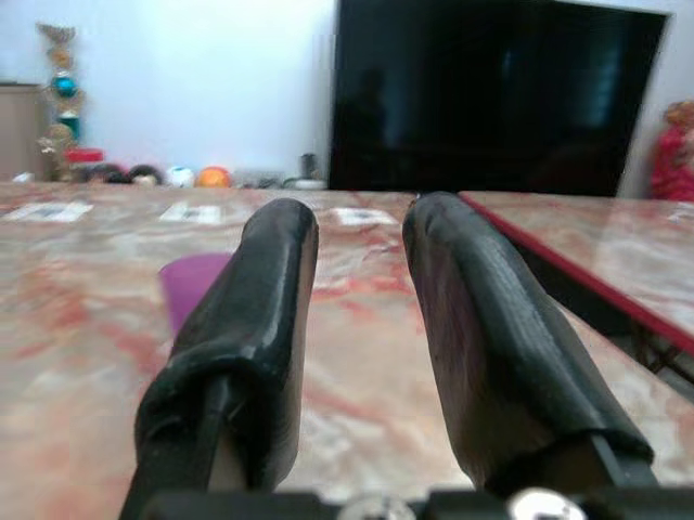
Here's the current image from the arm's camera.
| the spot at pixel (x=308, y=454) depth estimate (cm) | 27.2 |
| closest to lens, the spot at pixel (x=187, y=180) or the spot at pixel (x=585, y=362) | spot at pixel (x=585, y=362) |
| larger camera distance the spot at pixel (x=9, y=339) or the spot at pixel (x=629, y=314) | spot at pixel (x=629, y=314) |
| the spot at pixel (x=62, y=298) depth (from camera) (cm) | 44.1 |
